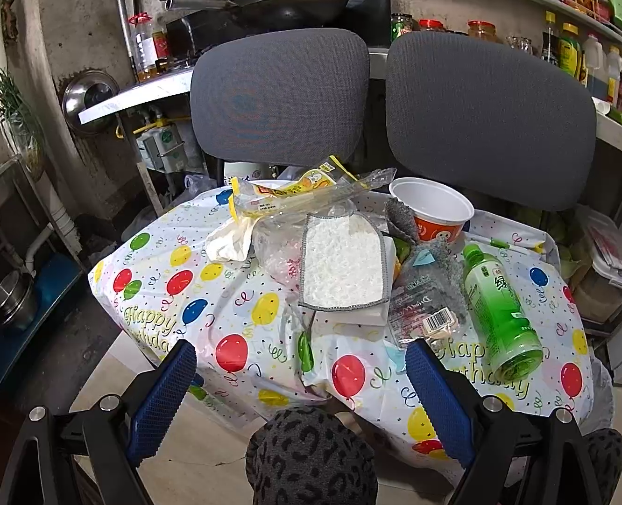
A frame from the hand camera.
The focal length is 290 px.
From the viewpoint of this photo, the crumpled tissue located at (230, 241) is 40.6 centimetres away.
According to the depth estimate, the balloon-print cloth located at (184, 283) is 41.1 centimetres from the camera.
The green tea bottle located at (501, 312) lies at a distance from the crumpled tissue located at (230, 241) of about 36.8 centimetres.
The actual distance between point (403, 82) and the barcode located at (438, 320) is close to 36.6 centimetres.
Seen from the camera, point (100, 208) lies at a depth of 111.8 centimetres.
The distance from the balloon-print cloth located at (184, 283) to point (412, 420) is 36.5 centimetres.
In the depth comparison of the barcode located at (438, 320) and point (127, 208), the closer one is the barcode located at (438, 320).
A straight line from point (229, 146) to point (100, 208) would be 100.7 centimetres long.
